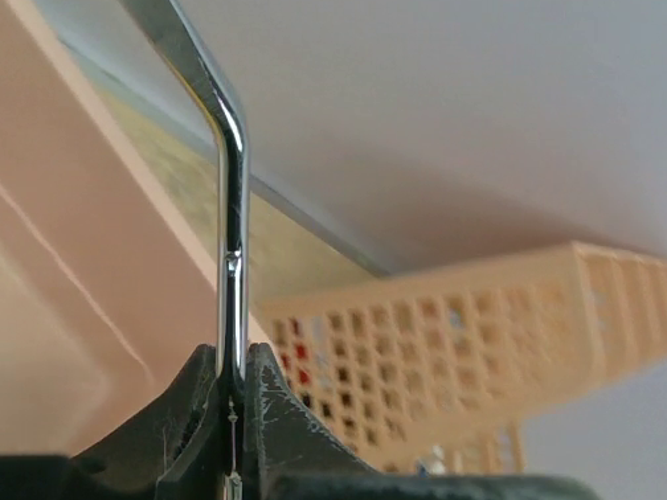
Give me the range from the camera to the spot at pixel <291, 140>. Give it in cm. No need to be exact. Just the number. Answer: 50
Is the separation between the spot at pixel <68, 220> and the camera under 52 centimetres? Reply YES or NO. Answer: YES
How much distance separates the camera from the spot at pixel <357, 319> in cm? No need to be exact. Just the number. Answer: 44
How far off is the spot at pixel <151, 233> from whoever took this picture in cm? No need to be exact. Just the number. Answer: 28
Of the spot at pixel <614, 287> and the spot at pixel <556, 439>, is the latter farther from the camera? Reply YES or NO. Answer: YES
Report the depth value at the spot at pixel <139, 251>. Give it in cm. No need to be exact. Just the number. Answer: 30
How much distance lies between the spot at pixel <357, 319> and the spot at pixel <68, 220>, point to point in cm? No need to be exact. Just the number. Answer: 23
